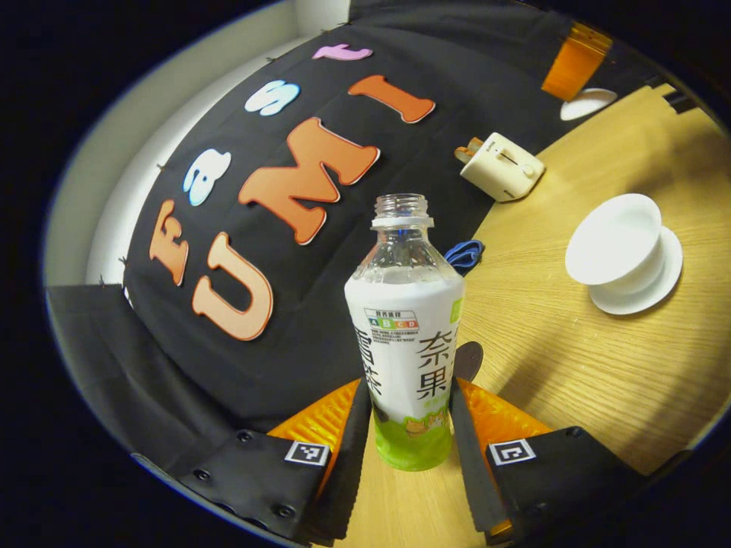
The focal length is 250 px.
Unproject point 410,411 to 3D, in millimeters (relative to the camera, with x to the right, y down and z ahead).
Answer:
(19, 78, 102)

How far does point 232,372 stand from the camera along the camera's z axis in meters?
0.66

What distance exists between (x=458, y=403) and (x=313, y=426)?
74 millimetres

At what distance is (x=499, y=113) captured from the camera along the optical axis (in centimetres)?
46.7

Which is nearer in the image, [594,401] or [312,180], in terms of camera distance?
[594,401]

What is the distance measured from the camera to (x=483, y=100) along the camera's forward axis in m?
0.46

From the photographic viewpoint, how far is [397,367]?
9.7 cm

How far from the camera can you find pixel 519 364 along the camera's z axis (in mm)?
177

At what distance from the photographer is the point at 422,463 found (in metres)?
0.11

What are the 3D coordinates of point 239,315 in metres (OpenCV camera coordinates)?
(-0.383, 0.135, 0.653)

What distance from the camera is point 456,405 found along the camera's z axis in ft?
0.33

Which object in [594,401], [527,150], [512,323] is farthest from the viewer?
[527,150]

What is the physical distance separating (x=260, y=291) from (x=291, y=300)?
0.328 ft

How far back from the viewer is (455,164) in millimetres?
614

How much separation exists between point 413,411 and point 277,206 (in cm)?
65.6

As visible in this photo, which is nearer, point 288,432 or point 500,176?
point 288,432

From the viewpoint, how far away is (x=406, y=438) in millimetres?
108

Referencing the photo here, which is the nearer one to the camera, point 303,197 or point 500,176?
point 500,176

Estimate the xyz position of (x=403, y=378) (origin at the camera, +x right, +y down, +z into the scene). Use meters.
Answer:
(0.015, 0.053, 0.098)

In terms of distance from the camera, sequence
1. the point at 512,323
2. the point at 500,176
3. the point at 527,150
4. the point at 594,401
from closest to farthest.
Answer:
1. the point at 594,401
2. the point at 512,323
3. the point at 500,176
4. the point at 527,150

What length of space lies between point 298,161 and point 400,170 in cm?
29.6

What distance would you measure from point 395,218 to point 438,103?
0.74 m

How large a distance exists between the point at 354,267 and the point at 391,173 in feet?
1.02
